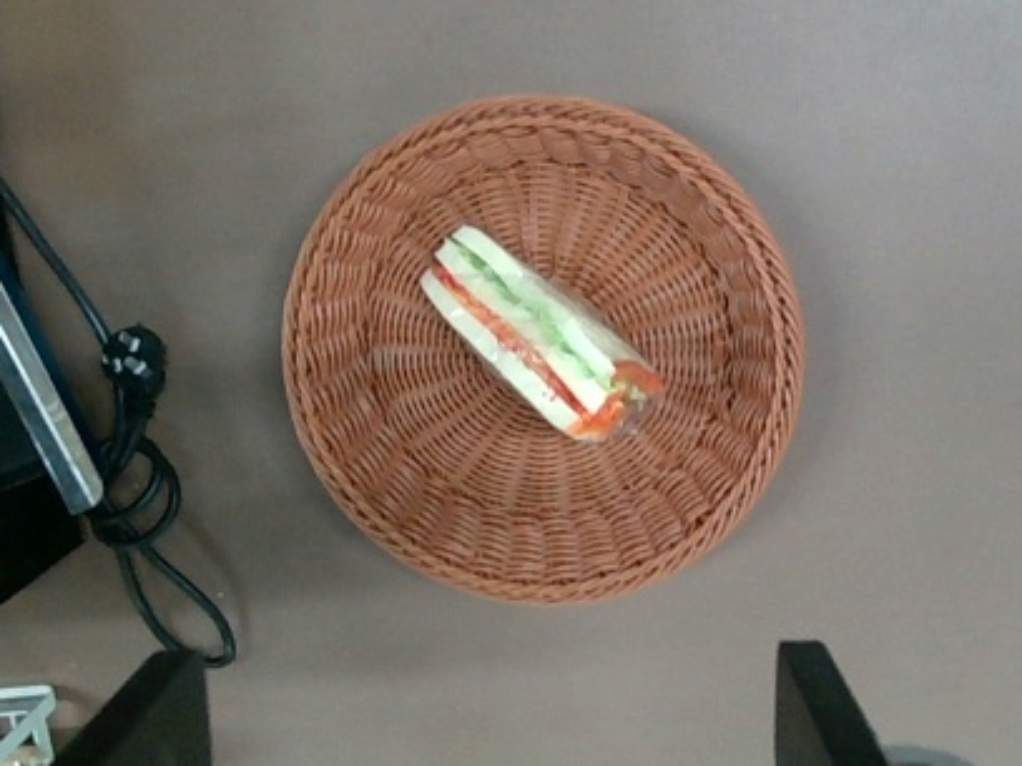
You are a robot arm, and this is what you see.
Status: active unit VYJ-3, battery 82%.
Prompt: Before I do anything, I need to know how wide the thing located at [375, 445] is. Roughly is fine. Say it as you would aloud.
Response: Eleven inches

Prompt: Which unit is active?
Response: Unit VYJ-3.

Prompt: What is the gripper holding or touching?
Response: The gripper isn't holding anything.

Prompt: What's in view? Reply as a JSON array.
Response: ["round brown wicker basket", "wrapped sandwich", "black cable with plug", "black and silver object", "white plastic object", "dark gripper fingers", "grey surface"]

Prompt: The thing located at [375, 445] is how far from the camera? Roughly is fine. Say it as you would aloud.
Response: Twenty-three inches

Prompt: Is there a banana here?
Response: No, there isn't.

